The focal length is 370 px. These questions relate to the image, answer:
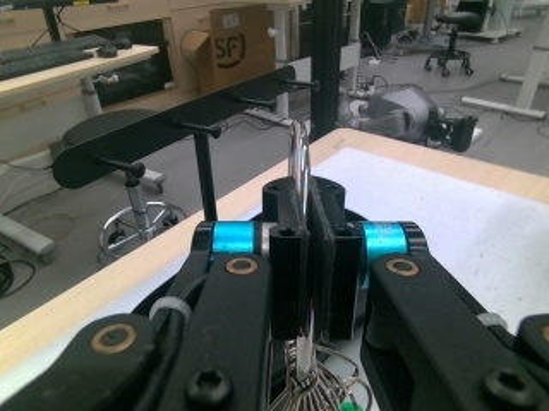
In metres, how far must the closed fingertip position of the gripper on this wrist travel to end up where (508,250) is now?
0.388

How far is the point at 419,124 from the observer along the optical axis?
6.161ft

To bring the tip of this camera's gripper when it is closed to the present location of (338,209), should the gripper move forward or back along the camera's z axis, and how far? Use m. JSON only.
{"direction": "back", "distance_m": 0.020}

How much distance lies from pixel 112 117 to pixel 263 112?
1466 millimetres

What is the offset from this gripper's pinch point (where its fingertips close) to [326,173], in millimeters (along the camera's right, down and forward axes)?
(72, -56, 455)

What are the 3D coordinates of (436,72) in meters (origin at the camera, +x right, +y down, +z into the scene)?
(1.366, -1.122, 3.151)

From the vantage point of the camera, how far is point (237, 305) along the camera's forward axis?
0.063 metres

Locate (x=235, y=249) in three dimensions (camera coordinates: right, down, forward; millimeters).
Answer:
(-9, 10, 86)

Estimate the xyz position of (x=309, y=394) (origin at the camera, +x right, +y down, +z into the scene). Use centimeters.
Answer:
(1.1, 6.0, 11.7)

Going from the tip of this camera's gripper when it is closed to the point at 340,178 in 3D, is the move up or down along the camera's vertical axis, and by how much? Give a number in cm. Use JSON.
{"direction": "up", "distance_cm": 4.7}

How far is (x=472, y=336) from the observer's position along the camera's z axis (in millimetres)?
56

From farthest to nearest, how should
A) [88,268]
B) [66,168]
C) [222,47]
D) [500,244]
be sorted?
[222,47] > [88,268] > [500,244] > [66,168]

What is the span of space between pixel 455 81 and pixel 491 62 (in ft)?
2.336

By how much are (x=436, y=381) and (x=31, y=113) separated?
1.864 meters

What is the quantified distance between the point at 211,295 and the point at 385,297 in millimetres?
32

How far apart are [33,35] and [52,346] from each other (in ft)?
6.896

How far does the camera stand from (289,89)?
358mm

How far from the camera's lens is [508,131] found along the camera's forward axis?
2173 mm

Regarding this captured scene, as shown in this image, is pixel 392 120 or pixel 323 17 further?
pixel 392 120

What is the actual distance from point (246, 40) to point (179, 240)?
2290 mm

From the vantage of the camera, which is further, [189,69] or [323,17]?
[189,69]

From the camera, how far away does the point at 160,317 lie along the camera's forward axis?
6.4cm

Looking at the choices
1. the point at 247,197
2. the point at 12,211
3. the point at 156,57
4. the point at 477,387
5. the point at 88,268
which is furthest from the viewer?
the point at 156,57

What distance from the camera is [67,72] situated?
3.962 feet

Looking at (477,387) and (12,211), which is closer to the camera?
(477,387)

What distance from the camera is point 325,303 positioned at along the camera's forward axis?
8.5 cm

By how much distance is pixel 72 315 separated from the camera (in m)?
0.372
